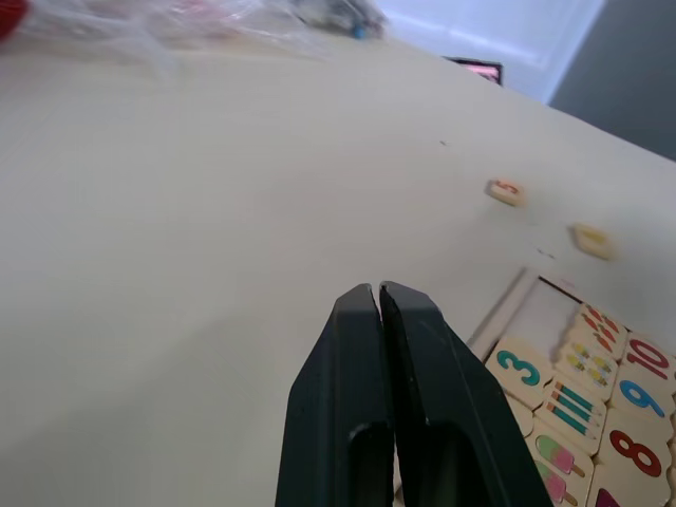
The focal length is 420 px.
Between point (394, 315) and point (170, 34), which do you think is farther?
point (170, 34)

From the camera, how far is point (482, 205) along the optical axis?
0.327 meters

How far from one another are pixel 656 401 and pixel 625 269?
0.134 meters

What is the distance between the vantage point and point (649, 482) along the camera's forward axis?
6.57 inches

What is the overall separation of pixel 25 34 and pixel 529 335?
431 millimetres

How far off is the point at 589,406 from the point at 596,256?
15.9 cm

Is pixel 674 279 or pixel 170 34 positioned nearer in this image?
pixel 674 279

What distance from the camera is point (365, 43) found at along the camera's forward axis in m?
0.658

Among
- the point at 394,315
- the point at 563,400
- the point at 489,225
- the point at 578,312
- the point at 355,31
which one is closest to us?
the point at 394,315

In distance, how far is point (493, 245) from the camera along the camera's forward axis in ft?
0.934

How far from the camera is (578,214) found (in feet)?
1.179

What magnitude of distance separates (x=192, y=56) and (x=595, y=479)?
1.505 feet

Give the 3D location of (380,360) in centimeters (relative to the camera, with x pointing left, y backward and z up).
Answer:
(-0.7, -6.7, -1.7)

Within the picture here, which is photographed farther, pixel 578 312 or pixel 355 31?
pixel 355 31

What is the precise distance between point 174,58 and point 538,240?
36.4cm

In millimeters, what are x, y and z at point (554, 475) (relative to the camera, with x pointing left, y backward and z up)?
(-83, -158, -87)

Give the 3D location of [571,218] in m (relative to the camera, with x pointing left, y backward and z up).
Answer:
(-0.200, -0.353, 0.029)

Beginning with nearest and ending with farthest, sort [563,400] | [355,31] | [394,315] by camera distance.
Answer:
[394,315], [563,400], [355,31]

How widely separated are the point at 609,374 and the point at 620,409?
0.069ft

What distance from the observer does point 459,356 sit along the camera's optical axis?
0.232 ft

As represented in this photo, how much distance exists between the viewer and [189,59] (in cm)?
40.6

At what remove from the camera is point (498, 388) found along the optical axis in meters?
0.066

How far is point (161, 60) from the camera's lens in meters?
0.379
